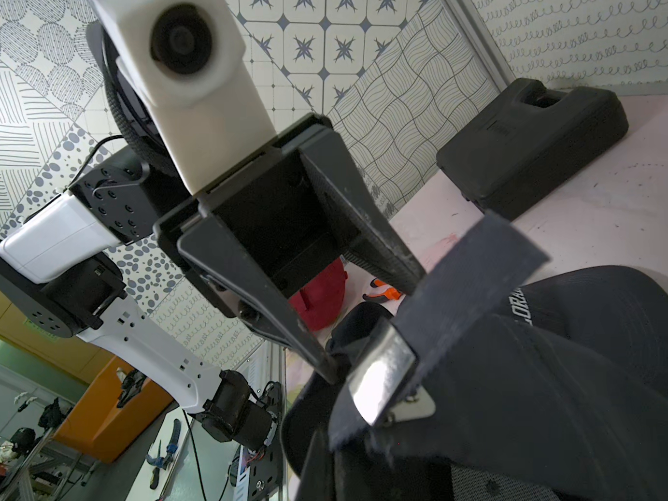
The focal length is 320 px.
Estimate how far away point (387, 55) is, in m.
0.668
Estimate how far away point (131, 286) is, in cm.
76.9
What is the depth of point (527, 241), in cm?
6.7
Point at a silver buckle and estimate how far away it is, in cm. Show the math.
Pixel: (381, 380)
Edges: (355, 407), (401, 337)
Size in pixels = sqrt((401 - 355)**2 + (407 - 337)**2) = 84 px
Physical size ~ 2.1 cm
Distance = focal length * physical size / size in pixels = 320 * 2.1 / 84 = 8.0 cm
